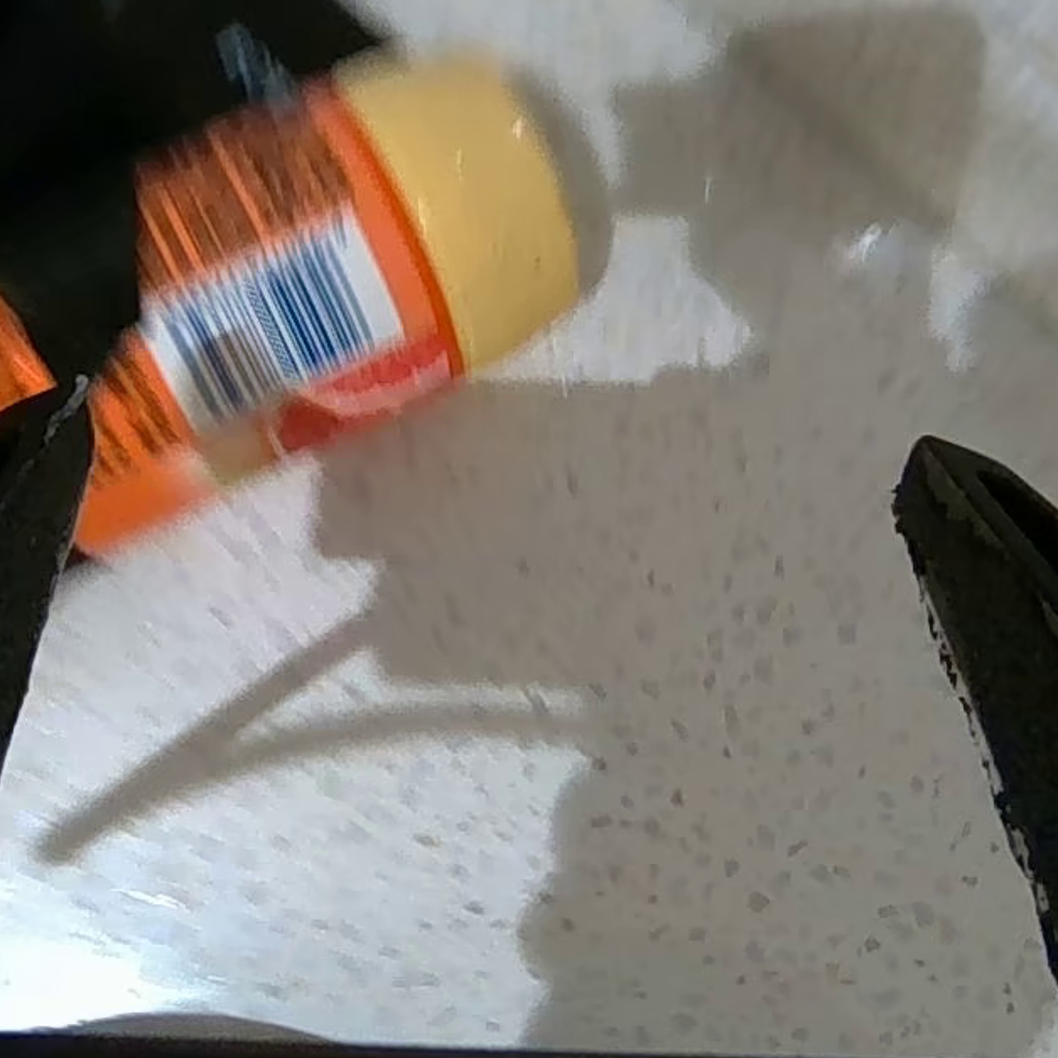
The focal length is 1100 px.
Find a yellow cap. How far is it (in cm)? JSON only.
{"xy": [439, 112], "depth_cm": 17.2}
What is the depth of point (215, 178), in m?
0.17
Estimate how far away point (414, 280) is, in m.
0.17
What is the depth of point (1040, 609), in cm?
9.0
